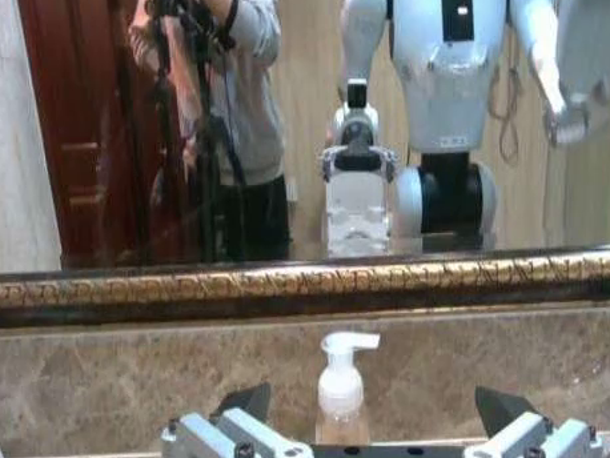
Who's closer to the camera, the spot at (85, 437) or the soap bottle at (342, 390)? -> The soap bottle at (342, 390)
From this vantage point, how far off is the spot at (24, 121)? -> 1012 mm
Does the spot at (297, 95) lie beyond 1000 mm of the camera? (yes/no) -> Yes
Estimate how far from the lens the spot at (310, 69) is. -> 2483 mm
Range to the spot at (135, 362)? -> 463 mm
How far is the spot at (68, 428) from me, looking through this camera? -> 485 mm
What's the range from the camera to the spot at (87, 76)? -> 1655 mm
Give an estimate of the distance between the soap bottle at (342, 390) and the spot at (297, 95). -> 2274 mm
